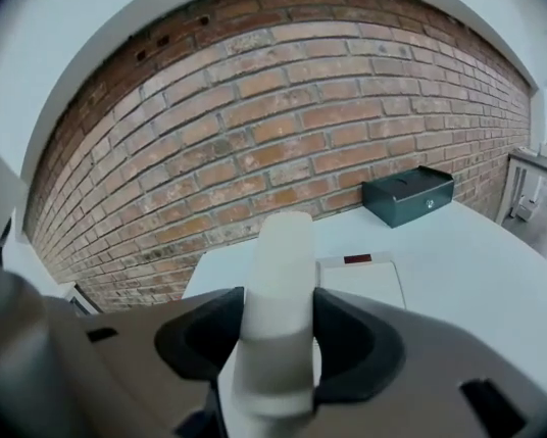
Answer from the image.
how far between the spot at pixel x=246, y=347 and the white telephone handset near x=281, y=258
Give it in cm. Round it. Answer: That's roughly 6 cm.
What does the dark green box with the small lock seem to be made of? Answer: Painted metal, by the look of it
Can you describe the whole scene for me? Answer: A wrist or gripper camera looks across a white tabletop set against a brick wall, which appears curved because of the wide lens. A dark green box sits near the back of the table, and a flat white device with a small dark red window lies closer to the middle. The gripper's dark fingers fill the lower part of the view.
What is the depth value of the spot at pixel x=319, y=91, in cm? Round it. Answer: 30 cm, roughly.
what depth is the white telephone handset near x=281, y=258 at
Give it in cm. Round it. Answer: It's roughly 11 cm from the lens.
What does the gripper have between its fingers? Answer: A long white rounded object, probably a phone handset
